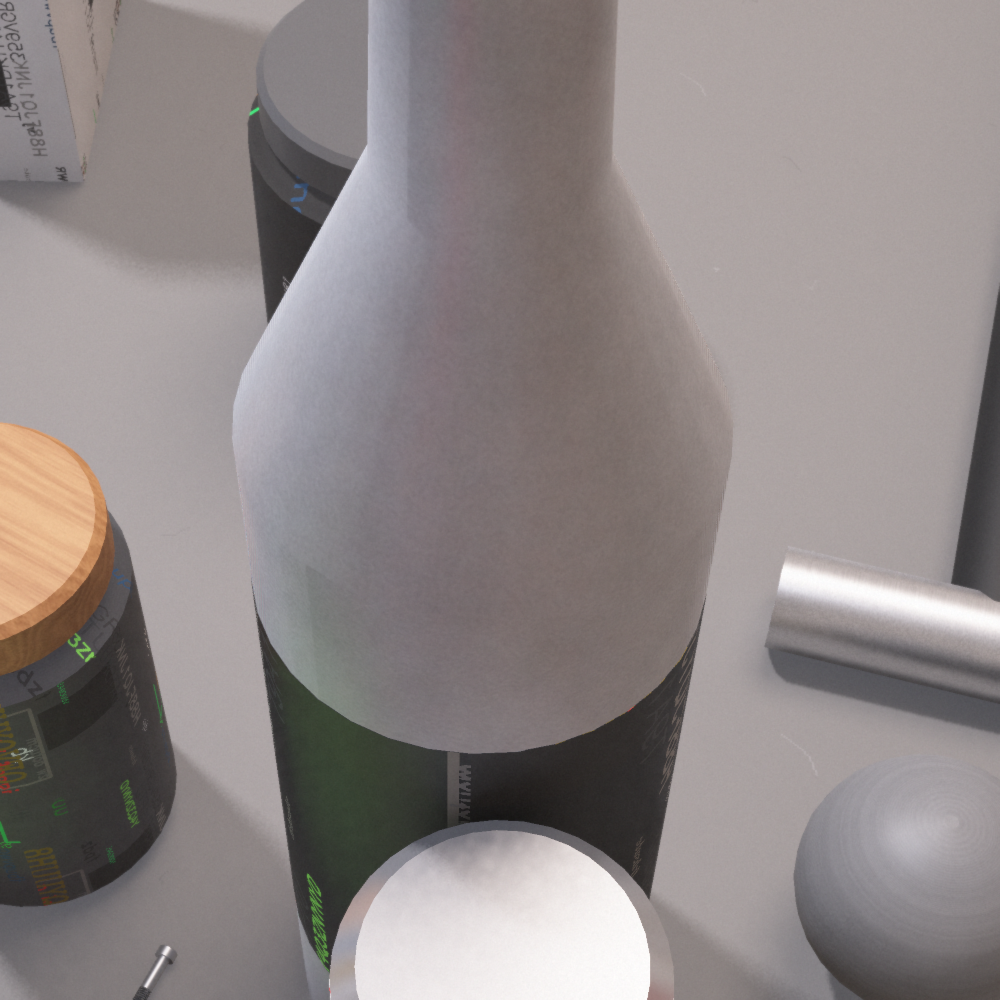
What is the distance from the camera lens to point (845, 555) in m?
0.503

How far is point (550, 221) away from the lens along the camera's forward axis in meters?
0.234

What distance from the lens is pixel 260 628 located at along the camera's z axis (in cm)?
30.6

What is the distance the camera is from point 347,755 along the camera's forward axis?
30.1 cm

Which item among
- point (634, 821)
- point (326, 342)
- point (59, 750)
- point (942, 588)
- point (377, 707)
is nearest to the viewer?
point (326, 342)

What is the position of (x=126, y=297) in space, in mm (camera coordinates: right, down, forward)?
(-111, -60, 556)

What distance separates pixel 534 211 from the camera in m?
0.232

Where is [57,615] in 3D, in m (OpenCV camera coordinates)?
(-0.085, 0.022, 0.358)

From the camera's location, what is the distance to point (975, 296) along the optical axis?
56.5cm

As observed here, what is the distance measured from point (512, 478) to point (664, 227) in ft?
1.128

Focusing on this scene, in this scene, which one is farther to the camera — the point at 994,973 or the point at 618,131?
the point at 618,131

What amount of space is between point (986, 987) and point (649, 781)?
0.370 feet

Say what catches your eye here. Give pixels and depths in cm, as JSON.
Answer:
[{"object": "ball", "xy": [906, 880], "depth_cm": 38.5}]

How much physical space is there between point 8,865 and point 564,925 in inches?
6.73

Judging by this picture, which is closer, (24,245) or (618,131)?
(24,245)

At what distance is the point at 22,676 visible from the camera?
0.364 meters

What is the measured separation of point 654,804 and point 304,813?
2.47 inches

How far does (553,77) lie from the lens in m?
0.217
